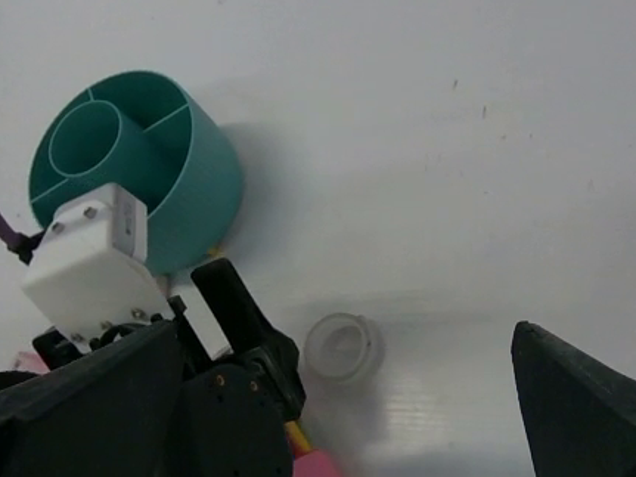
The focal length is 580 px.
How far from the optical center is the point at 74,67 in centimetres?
65.4

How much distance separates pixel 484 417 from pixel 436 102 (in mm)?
248

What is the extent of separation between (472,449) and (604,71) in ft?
0.963

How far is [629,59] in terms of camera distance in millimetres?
419

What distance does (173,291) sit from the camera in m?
0.498

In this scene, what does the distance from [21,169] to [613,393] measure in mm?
650

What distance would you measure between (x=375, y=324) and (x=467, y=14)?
0.902ft

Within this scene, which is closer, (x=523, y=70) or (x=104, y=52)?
(x=523, y=70)

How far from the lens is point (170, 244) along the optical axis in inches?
17.77

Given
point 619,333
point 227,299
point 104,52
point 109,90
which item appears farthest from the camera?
point 104,52

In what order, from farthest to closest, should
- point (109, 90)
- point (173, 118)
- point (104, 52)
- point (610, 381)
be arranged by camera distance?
point (104, 52), point (109, 90), point (173, 118), point (610, 381)

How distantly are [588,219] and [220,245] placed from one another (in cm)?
29.1

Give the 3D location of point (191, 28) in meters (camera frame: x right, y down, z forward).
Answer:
(-0.128, -0.213, 0.608)

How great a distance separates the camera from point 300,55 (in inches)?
21.27

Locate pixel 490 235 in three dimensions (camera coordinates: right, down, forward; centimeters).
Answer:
(12.5, -0.2, 41.1)

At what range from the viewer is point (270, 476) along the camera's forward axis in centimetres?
20.8

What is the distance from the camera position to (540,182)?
1.349 feet

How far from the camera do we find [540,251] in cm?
39.3

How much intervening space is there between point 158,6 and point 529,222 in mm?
461

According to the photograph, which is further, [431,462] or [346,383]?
[346,383]

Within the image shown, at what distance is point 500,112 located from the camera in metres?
0.443

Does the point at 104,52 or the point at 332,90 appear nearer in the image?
the point at 332,90

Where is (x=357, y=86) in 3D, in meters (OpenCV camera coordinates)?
(0.035, -0.131, 0.503)
